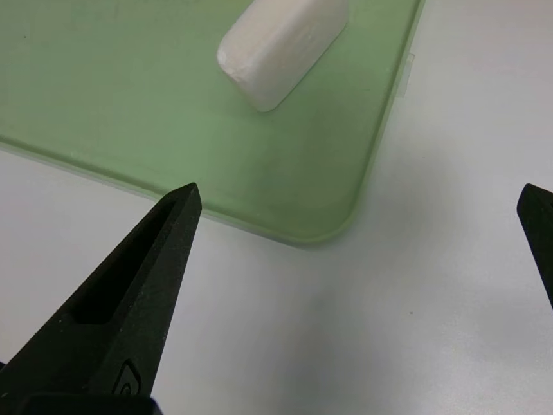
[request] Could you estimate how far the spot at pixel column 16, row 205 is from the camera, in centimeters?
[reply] It's 32.7 cm away.
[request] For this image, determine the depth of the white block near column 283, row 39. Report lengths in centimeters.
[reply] About 22.9 cm.
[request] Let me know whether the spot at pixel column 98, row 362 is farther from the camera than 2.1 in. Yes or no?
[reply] Yes.
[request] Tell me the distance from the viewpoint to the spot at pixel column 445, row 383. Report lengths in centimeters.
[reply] Maybe 22.9 cm.
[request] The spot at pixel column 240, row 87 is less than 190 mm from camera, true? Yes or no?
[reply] No.
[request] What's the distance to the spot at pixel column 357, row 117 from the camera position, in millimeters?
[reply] I'd say 266 mm.
